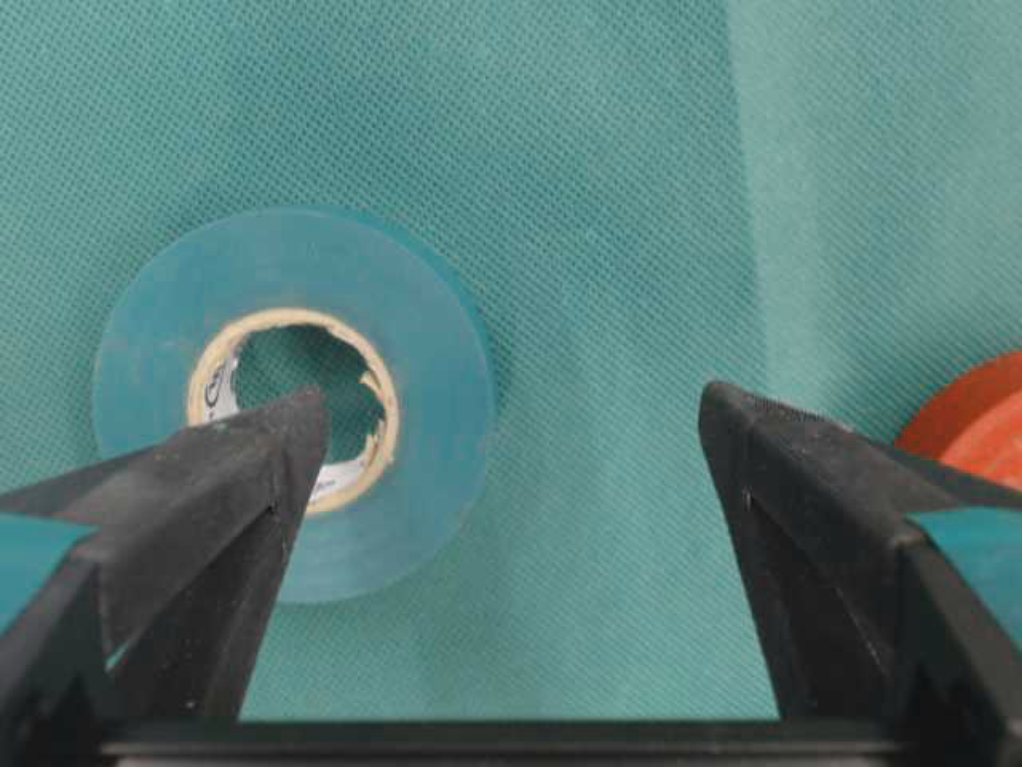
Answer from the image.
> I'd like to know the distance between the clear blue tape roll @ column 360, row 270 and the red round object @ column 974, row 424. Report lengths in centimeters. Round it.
11
